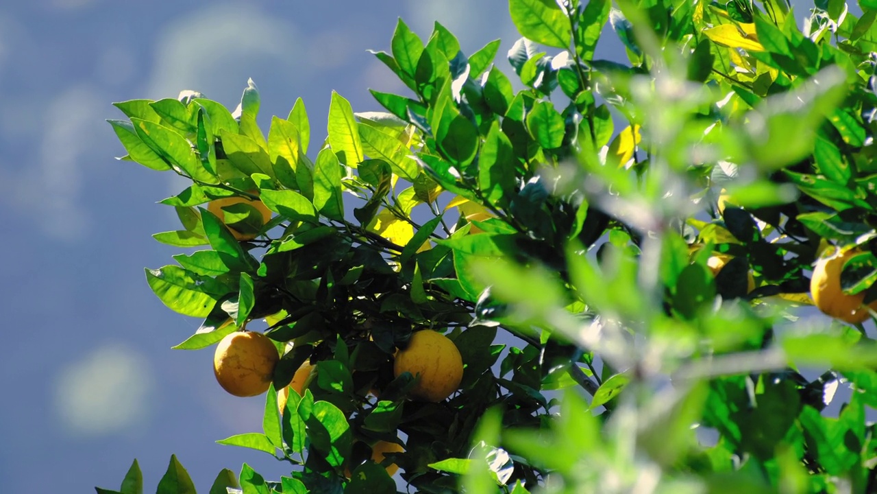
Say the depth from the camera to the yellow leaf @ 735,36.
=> 1567mm
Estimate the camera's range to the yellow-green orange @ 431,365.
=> 1399mm
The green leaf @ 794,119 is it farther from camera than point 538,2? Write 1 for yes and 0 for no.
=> 0
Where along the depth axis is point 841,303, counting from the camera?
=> 1150mm
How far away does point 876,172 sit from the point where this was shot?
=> 1127mm
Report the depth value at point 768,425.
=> 968mm
